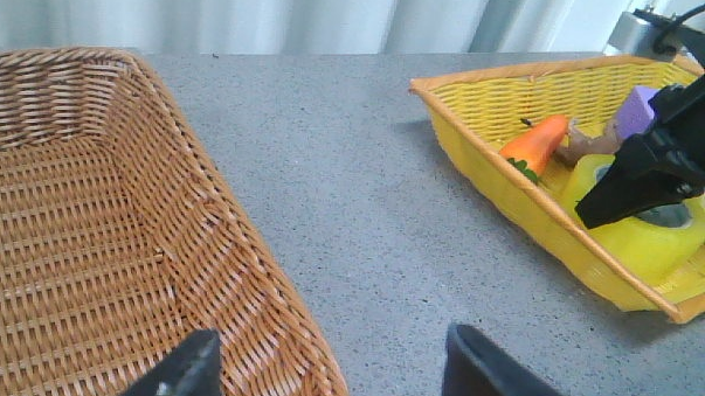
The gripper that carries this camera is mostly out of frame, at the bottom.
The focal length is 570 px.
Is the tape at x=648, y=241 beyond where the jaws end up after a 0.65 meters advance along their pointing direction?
nope
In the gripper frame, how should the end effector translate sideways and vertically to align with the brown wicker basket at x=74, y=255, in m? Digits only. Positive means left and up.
(0.147, -0.060)
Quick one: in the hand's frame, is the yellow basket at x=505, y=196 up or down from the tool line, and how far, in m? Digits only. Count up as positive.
-0.059
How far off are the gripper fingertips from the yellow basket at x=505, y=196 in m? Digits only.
0.362
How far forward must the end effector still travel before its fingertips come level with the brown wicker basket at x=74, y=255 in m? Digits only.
0.217
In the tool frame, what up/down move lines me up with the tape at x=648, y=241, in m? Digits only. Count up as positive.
-0.080
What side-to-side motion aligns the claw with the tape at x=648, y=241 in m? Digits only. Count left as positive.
-0.230
